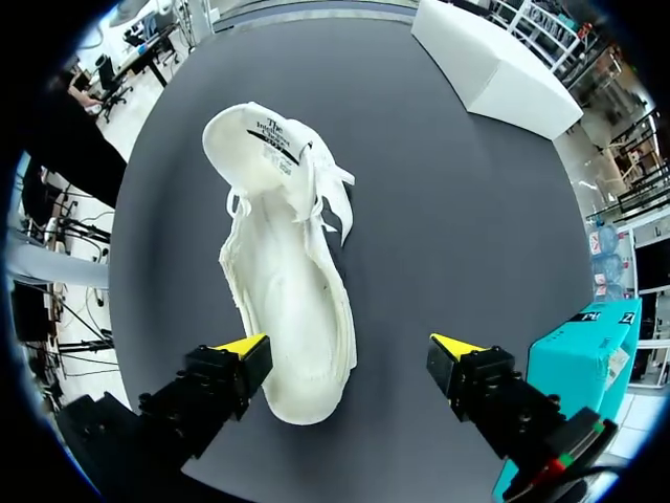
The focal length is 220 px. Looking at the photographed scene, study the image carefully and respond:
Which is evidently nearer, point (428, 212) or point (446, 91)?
point (428, 212)

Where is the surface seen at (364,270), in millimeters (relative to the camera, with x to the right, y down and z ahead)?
(15, 14, 237)

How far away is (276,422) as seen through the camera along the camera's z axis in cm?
20.0

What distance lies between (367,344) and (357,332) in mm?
18

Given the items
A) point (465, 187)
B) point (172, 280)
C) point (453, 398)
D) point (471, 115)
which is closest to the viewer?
point (453, 398)

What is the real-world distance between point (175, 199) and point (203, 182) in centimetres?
5.5

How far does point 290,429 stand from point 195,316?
180 millimetres

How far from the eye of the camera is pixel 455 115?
11.38 inches

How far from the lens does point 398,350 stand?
0.23 meters

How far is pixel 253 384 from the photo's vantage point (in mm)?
79

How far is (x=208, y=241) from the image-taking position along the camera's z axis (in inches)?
9.07

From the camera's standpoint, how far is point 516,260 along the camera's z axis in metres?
0.25

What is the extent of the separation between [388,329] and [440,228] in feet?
0.44

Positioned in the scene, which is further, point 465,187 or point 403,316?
point 465,187

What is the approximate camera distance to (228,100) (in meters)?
0.27

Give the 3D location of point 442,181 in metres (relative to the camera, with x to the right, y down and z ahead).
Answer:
(0.122, -0.101, 0.263)

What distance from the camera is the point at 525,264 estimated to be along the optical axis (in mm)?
254
